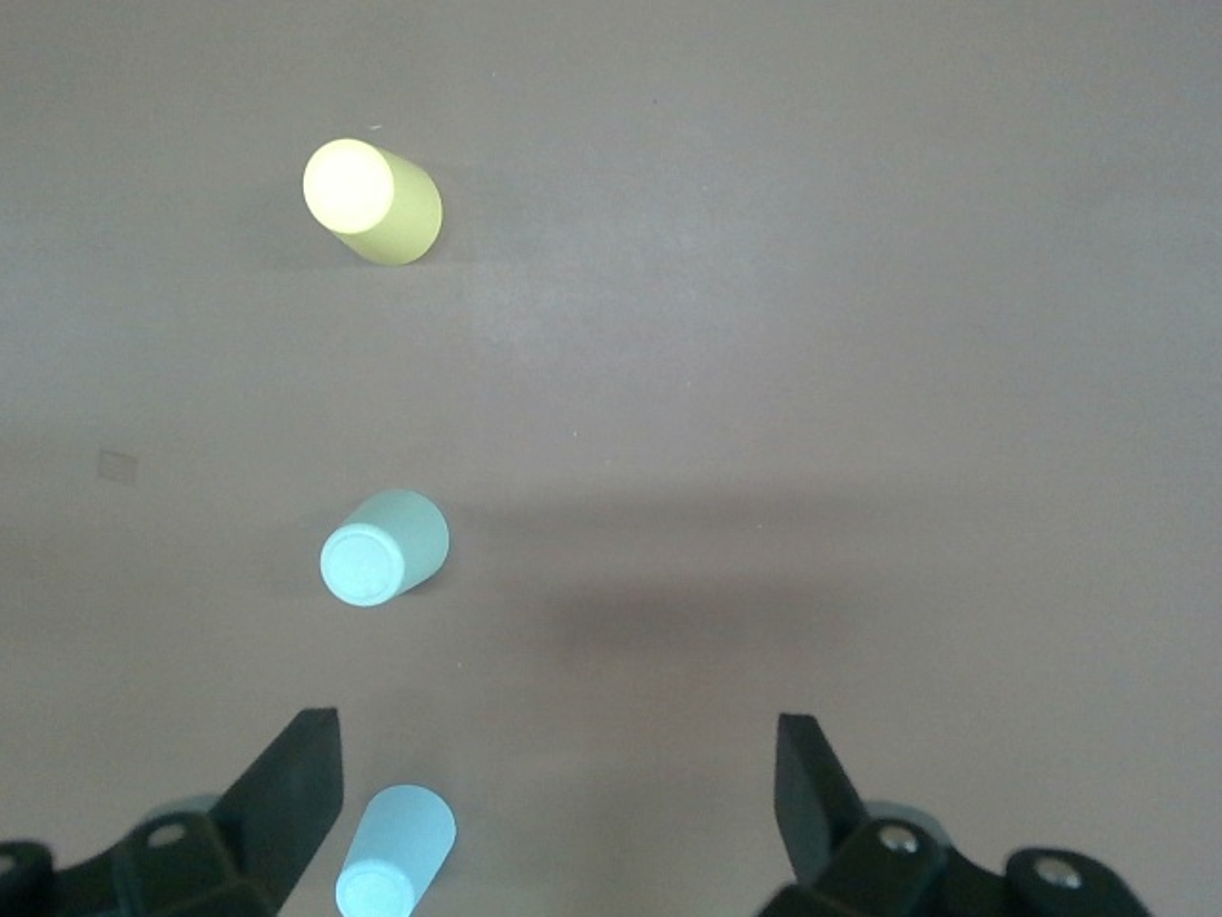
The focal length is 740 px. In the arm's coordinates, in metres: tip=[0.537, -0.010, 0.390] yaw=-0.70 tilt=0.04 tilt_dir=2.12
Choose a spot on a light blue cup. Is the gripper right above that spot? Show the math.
Light blue cup: at (392, 543)
Where the gripper would land: (616, 486)
Offset right in the picture: about -0.144 m
Offset up in the picture: about -0.025 m
Picture right, in the arm's axes = (cos(yaw), sin(yaw)) = (cos(-0.70), sin(-0.70)) = (0.765, -0.644)
Picture up, in the arm's axes = (-sin(yaw), cos(yaw)) = (0.644, 0.765)
Move = offset right * picture right + offset up * picture up = -0.144 * (0.765, -0.644) + (-0.025) * (0.644, 0.765) = (-0.126, 0.074) m
Goal = tip + move = (0.537, -0.010) + (-0.126, 0.074) = (0.411, 0.064) m
Distance to move = sqrt((-0.126)^2 + 0.074^2) = 0.146 m
Lined up (within 0.02 m)? 0.146 >= 0.02, so no
